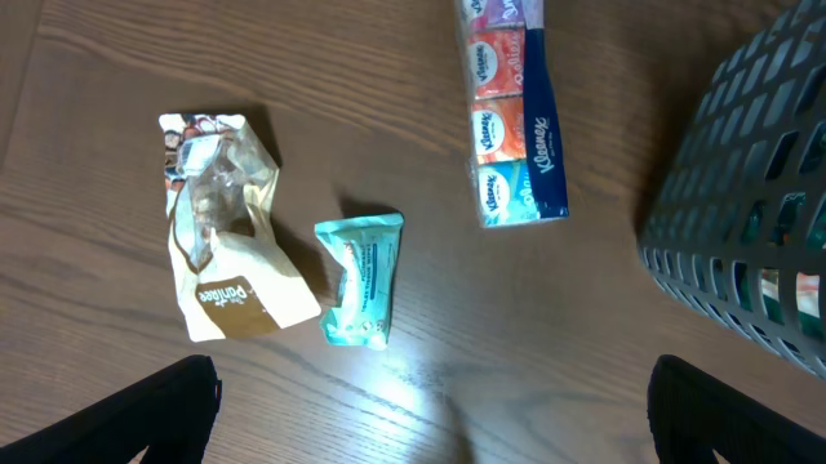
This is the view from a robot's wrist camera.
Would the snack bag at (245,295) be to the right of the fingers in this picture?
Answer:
No
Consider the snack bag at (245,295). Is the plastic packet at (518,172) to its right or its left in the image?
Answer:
right
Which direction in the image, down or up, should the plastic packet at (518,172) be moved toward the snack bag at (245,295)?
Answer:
down
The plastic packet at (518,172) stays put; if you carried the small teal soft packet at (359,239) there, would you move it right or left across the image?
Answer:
right
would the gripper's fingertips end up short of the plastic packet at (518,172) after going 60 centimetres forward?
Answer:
No
